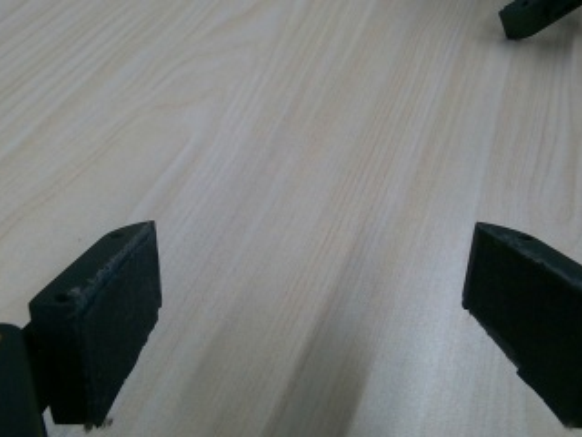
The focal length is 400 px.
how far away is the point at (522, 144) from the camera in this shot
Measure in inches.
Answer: 7.5
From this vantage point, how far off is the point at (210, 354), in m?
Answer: 0.130
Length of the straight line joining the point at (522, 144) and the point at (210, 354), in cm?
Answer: 17.1
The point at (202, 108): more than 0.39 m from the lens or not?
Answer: no
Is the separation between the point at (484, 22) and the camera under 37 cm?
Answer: yes
